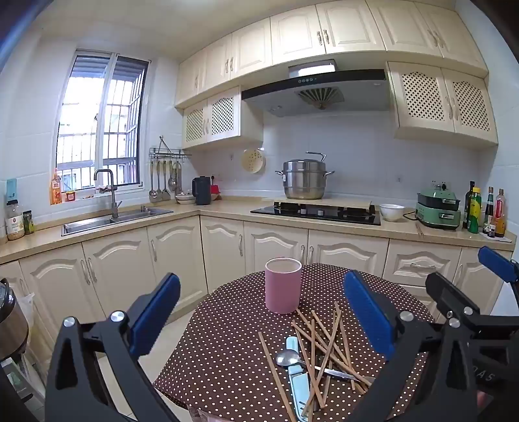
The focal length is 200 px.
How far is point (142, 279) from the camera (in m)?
1.026
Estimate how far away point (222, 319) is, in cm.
39.7
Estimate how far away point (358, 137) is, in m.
1.254
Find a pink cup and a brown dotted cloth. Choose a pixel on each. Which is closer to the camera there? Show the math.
Pink cup: at (289, 284), depth: about 40.4 cm
Brown dotted cloth: at (217, 371), depth: about 25.0 cm
Depths: 25.0 < 40.4
Answer: brown dotted cloth
